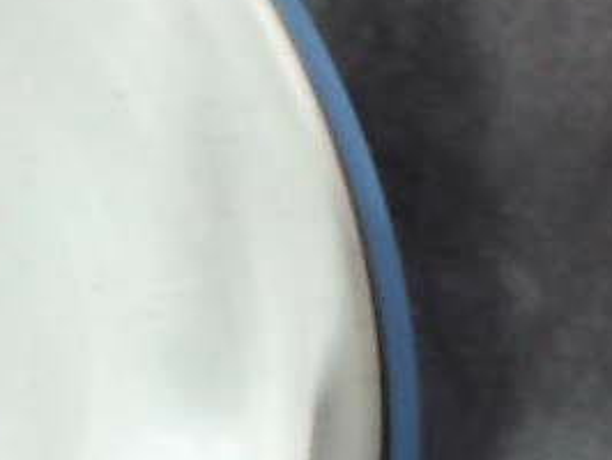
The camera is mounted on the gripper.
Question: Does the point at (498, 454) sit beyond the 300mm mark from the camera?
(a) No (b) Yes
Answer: a

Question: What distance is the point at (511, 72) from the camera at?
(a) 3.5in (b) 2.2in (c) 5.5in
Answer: c

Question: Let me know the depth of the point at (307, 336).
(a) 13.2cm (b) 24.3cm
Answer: a

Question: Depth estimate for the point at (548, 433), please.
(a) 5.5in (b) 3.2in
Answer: a

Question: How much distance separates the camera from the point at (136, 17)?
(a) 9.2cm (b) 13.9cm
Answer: b

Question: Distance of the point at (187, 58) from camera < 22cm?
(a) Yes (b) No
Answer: a

